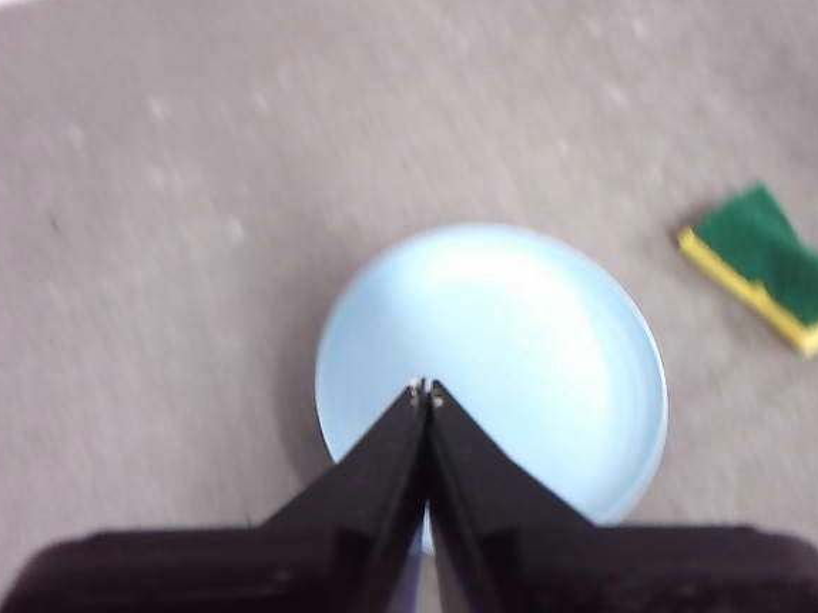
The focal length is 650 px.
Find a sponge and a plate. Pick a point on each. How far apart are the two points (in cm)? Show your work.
Sponge: at (811, 292), depth ≈ 39.9 cm
Plate: at (492, 310), depth ≈ 42.0 cm
Offset across the image ≈ 19.4 cm
Depth offset = 42.0 − 39.9 = 2.1 cm
Straight-line distance = √(offset across the image² + depth offset²) = √(19.4² + 2.1²) = 19.5 cm
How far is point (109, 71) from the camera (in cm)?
55.6
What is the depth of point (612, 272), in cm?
44.2
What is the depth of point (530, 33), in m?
0.580
